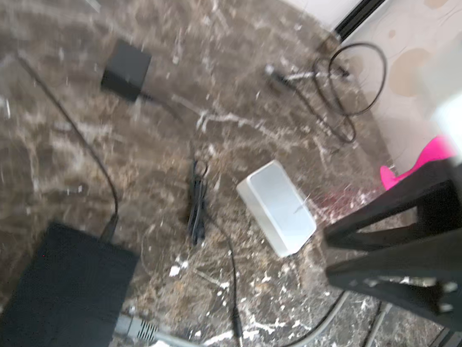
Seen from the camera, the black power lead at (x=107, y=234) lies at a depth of 22.9 centimeters.
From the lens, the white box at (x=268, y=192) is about 34.7 centimeters away.
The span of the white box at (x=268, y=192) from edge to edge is 10.4 centimeters.
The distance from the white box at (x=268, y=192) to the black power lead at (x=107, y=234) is 18.7 centimeters.
